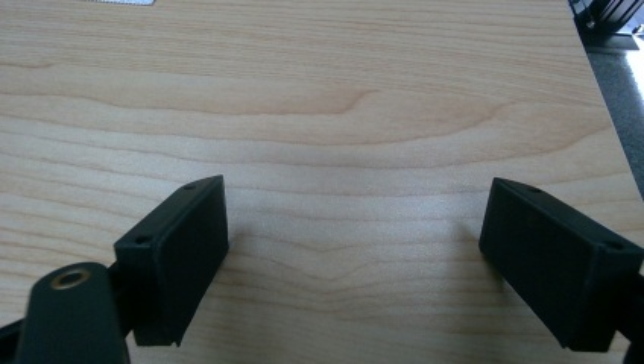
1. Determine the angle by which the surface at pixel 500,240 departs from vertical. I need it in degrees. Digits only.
7
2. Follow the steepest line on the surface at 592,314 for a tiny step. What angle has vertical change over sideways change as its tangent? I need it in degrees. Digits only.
46
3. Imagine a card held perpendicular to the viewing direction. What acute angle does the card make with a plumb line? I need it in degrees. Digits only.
62
